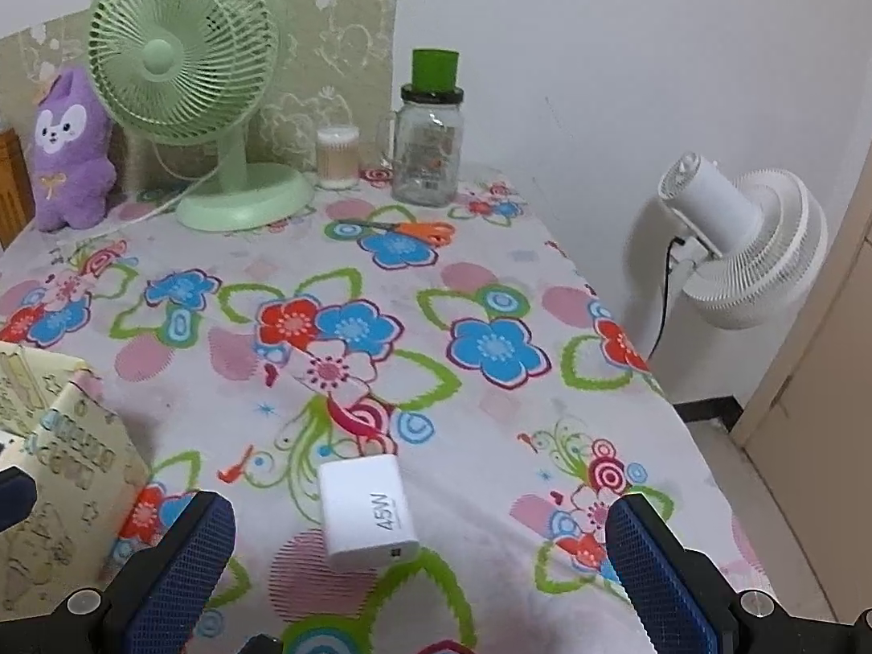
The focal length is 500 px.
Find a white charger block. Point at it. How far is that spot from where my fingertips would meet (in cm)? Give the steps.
Where the fingertips would meet: pixel (422, 500), depth ≈ 12.9 cm
White charger block: pixel (366, 511), depth ≈ 24.2 cm
Forward = object depth - fingertip depth = 24.2 - 12.9 = 11.3 cm
Right of the fingertips ≈ -2.8 cm
Down from the fingertips ≈ 3.8 cm
Distance = √(forward² + right² + down²) = √(11.3² + (-2.8)² + 3.8²) = 12.2 cm
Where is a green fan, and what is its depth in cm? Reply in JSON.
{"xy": [190, 77], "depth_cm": 35.5}
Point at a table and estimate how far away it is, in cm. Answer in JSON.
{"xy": [503, 423], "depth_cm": 32.6}
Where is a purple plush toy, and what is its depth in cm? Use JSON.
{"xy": [71, 150], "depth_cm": 46.0}
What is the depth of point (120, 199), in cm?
57.9
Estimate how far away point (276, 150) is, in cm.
62.2
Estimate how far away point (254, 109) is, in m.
0.415
